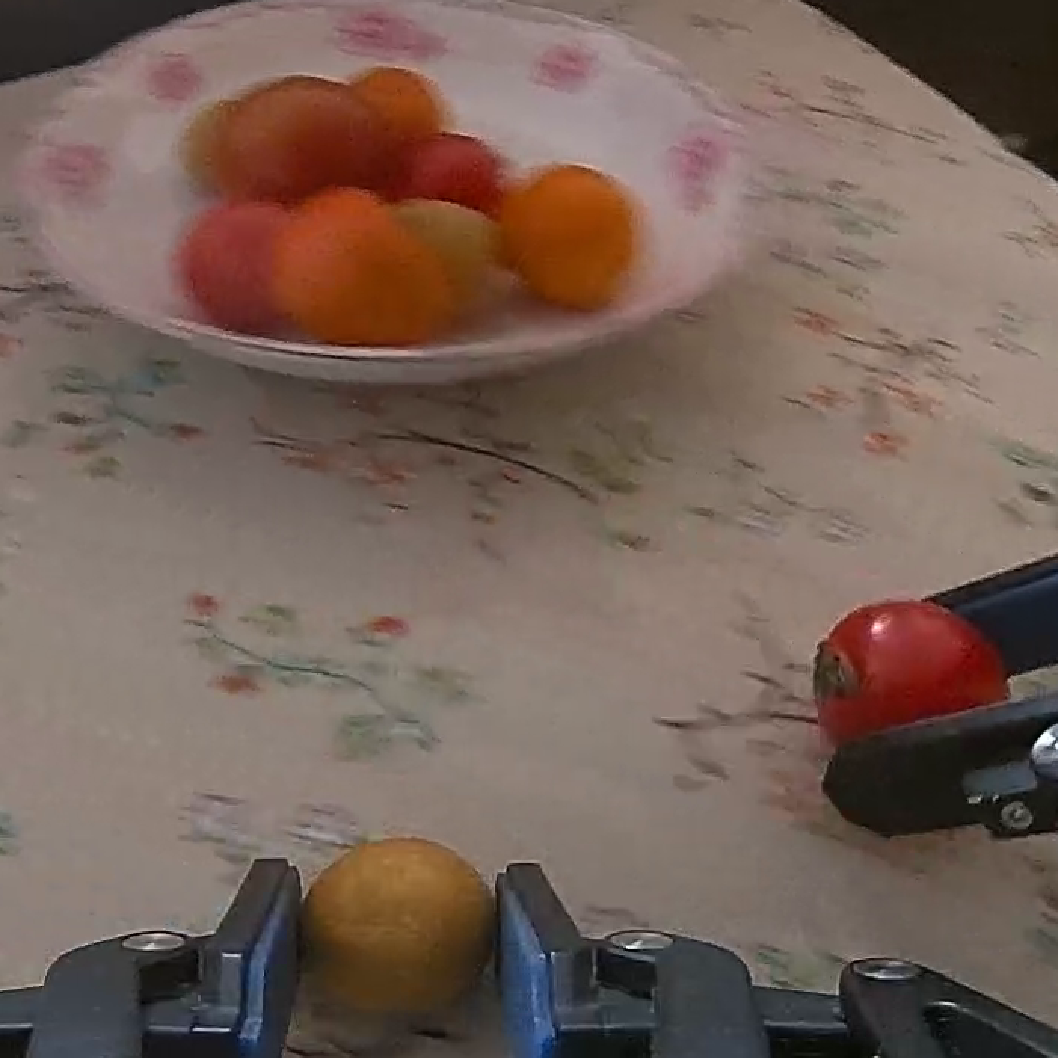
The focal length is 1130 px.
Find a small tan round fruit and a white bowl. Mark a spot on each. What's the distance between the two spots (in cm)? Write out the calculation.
Small tan round fruit: at (394, 930), depth ≈ 14.1 cm
White bowl: at (545, 85), depth ≈ 30.4 cm
Gap across the image ≈ 20.3 cm
Depth gap = 30.4 − 14.1 = 16.3 cm
Total distance = √(gap across the image² + depth gap²) = √(20.3² + 16.3²) = 26.0 cm
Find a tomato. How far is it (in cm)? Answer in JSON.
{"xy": [898, 664], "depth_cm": 16.6}
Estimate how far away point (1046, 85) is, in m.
0.542
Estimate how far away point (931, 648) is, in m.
0.165
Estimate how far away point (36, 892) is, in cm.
17.2
